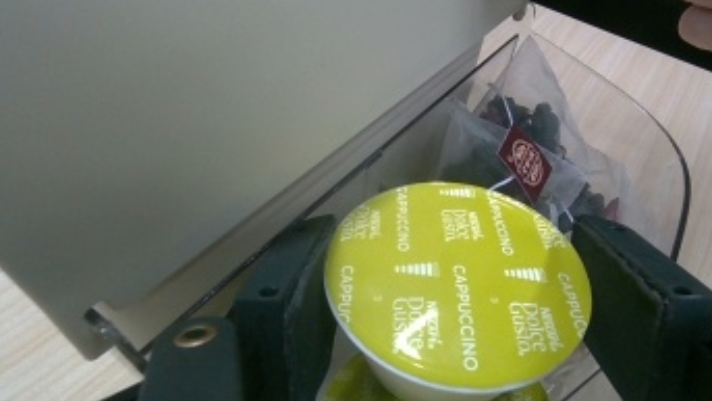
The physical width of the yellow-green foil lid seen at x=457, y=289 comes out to 4.8cm.
